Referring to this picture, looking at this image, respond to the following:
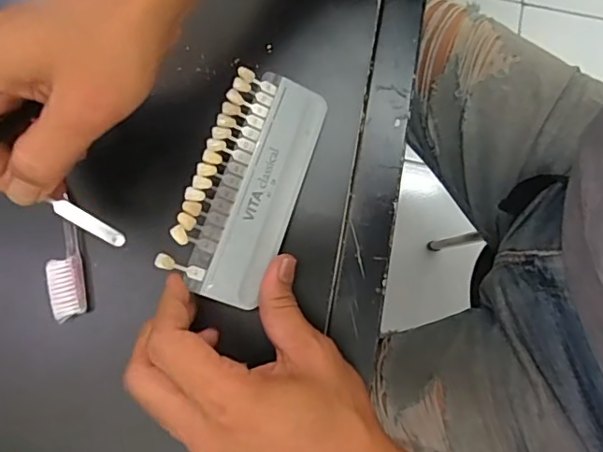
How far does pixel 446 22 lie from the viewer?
21.20 inches

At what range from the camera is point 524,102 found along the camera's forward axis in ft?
1.645

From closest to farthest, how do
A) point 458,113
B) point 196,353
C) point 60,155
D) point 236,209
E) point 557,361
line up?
point 60,155 < point 196,353 < point 236,209 < point 557,361 < point 458,113

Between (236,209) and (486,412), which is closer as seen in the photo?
(236,209)

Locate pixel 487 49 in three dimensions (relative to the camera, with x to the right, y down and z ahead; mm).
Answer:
(192, -181, 519)

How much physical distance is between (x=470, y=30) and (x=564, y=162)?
168 mm

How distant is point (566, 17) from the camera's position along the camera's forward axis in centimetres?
109.1

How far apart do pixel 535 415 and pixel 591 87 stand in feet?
1.017

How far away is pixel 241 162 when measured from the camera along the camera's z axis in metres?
0.334

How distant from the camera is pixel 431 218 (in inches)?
39.42

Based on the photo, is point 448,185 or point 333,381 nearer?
point 333,381

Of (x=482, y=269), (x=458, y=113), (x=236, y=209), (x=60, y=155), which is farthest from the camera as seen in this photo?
(x=482, y=269)

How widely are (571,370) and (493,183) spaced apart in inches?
7.03

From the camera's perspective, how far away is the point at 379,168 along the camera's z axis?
35.2 centimetres

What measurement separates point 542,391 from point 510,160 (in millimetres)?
208

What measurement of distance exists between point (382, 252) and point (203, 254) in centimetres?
11.4

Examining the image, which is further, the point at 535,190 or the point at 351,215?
the point at 535,190

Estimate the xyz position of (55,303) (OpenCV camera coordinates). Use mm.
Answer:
(-151, 46, 341)

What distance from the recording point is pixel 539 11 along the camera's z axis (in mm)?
1105

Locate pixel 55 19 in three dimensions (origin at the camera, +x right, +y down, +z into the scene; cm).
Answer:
(-10.8, -9.2, 22.8)

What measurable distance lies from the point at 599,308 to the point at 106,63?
0.350 meters

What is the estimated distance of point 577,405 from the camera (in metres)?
0.428

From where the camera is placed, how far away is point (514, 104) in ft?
1.651
